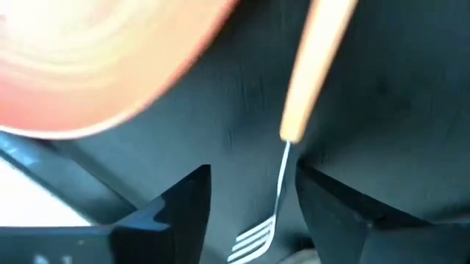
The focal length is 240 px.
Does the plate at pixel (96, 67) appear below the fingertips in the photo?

No.

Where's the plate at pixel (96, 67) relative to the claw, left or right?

Left.

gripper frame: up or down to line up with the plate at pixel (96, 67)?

Up.

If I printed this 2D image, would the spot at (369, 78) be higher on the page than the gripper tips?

Yes.

